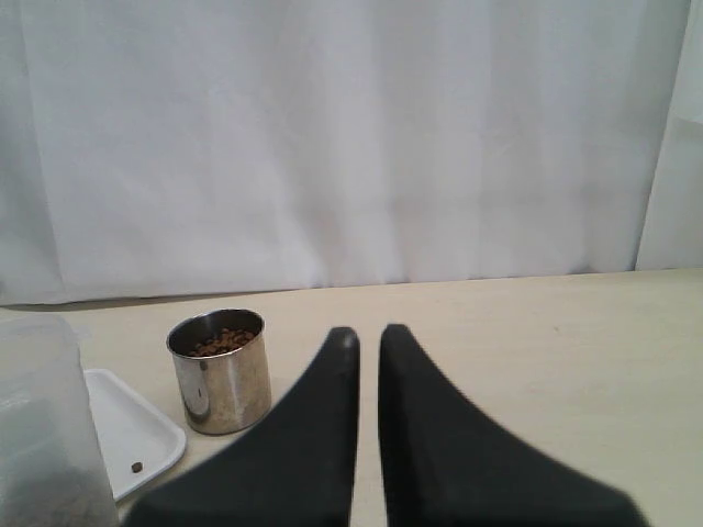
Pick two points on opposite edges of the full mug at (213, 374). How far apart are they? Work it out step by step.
Real span ≈ 7.6 cm
Edges: (179, 384), (267, 360)
Apparent span = √((267 - 179)² + (384 - 360)²) = 91 px
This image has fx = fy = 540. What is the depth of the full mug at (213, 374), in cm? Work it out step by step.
Depth = focal length × real span / apparent span = 540 × 7.6 / 91 = 45.1 cm
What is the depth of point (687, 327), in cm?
60.0
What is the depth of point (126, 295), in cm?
75.8
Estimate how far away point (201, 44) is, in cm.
63.7
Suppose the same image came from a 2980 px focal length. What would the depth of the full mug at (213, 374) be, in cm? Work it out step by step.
Depth = focal length × real span / apparent span = 2980 × 7.6 / 91 = 248.9 cm
